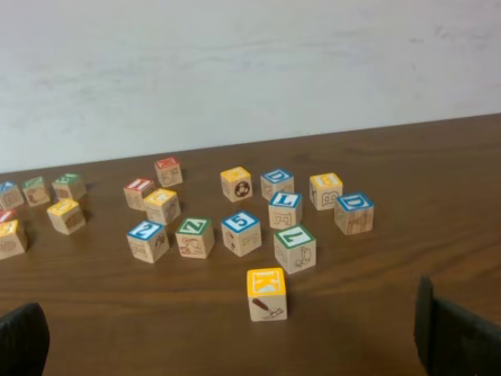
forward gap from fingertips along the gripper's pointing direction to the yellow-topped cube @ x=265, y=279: 17.3 centimetres
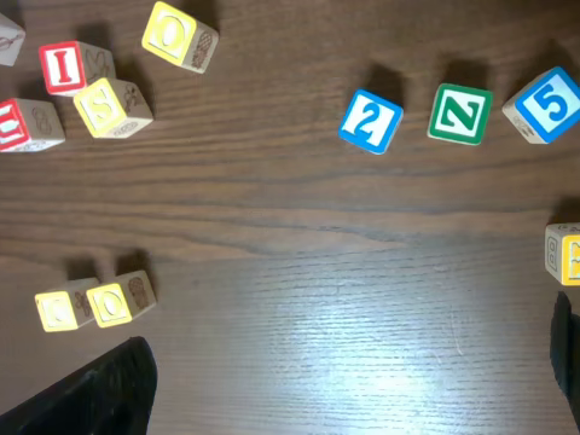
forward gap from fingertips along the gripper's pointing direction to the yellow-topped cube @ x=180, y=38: 18.8 centimetres
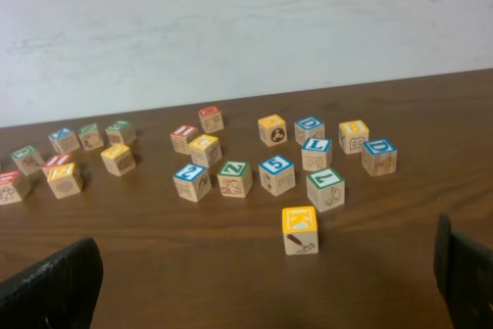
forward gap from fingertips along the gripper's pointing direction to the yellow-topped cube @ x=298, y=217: 17.3 centimetres
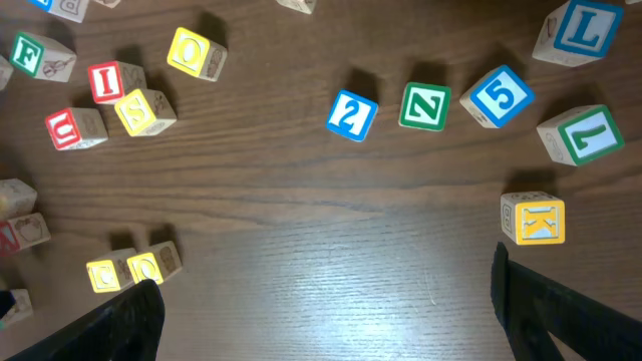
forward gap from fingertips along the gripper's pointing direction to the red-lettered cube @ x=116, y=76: 20.1 centimetres
